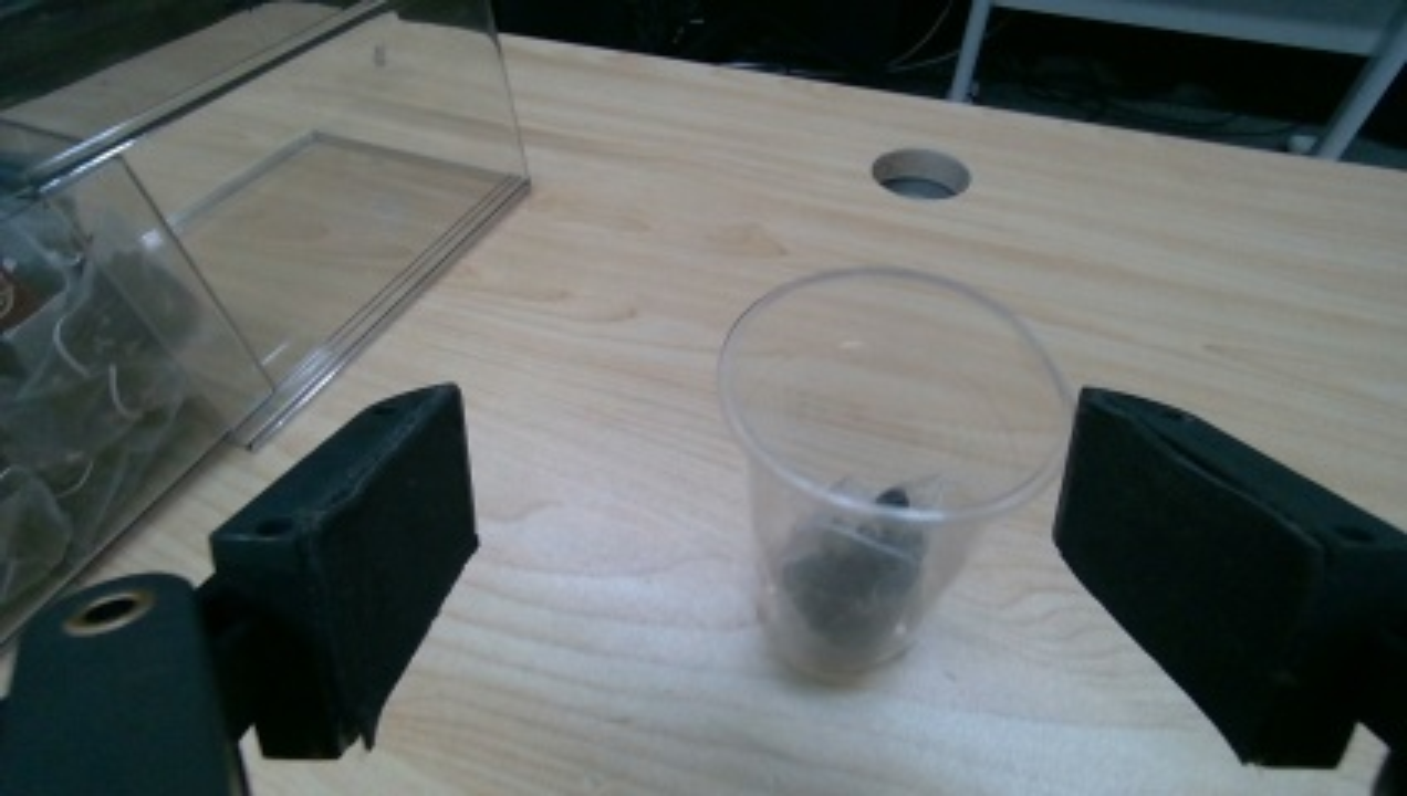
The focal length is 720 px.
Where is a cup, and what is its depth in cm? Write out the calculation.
Position in the image: (897, 396)
Edge pixels: (872, 271), (933, 600)
Size in the image = sqrt((933 - 872)**2 + (600 - 271)**2) = 335 px
Actual size ~ 7.5 cm
Depth = focal length * actual size / size in the image = 720 * 7.5 / 335 = 16.1 cm
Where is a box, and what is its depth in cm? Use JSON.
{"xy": [260, 150], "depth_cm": 22.6}
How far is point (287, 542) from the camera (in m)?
0.062
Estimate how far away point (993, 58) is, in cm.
185.1
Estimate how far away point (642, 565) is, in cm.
22.4
